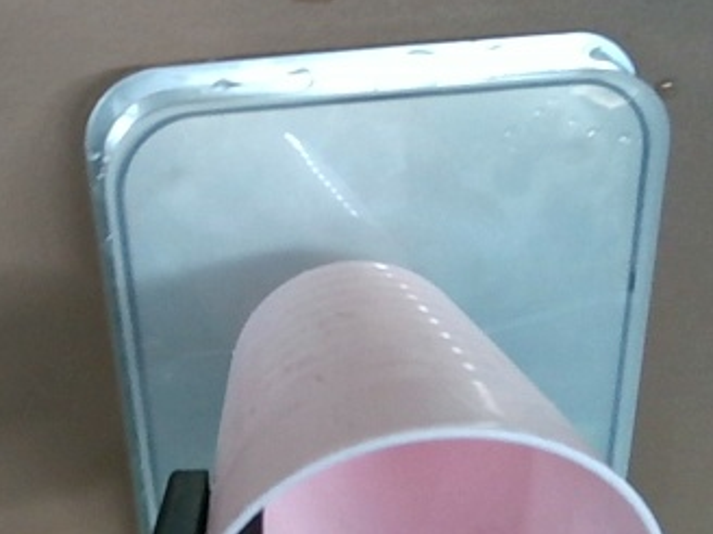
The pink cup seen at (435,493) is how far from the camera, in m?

The pink cup seen at (435,493) sits about 0.198 m away.

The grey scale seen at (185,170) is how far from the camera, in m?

The grey scale seen at (185,170) sits about 0.194 m away.

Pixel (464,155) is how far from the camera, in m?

Pixel (464,155) sits about 0.207 m away.

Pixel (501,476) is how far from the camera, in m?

Pixel (501,476) sits about 0.190 m away.

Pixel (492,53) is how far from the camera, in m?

Pixel (492,53) sits about 0.232 m away.

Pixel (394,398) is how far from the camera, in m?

Pixel (394,398) sits about 0.131 m away.

